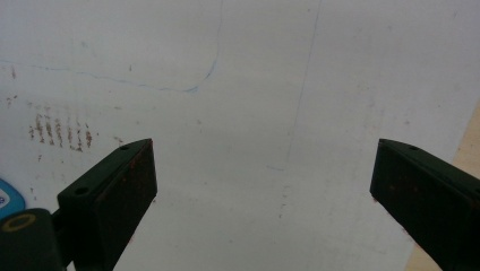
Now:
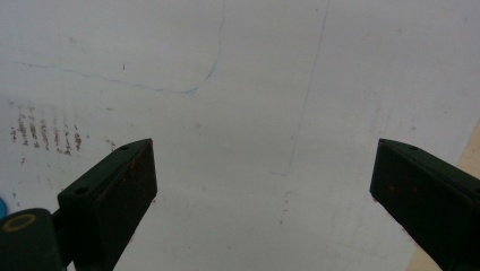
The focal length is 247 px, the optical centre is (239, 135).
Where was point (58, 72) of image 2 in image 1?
[71, 74]
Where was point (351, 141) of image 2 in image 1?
[346, 136]
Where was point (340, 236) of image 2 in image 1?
[338, 231]
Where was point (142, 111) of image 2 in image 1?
[147, 109]
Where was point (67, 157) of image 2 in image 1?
[79, 154]
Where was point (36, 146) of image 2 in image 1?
[51, 143]
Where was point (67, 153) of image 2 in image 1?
[79, 149]
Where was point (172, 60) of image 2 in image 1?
[174, 61]
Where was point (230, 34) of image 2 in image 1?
[227, 35]
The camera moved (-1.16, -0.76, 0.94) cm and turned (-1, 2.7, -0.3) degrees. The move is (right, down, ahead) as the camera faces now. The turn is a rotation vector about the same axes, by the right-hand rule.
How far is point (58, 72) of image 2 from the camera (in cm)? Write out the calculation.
In image 1: (71, 74)
Lens distortion: small
With the camera's turn undone = (71, 74) rotated by (1, -2.7, 0.3) degrees = (53, 66)
Disparity in y = 66 - 72 = -6 px, too small to triangulate
Depth by eye ≈ 22.0 cm
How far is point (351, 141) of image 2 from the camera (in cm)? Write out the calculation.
In image 1: (346, 136)
Lens distortion: small
With the camera's turn undone = (346, 136) rotated by (1, -2.7, 0.3) degrees = (332, 132)
Disparity in x = 332 - 351 = -19 px
Pixels from centre = 332 - 239 = 93 px
Depth = (focal length * move right - pixels from centre * move ahead) / disparity = (247 * (-1.16) - 93 * 0.94) / (-19) = (-286.52 - 87.42) / (-19) = -373.94 / (-19) = 19.7 cm
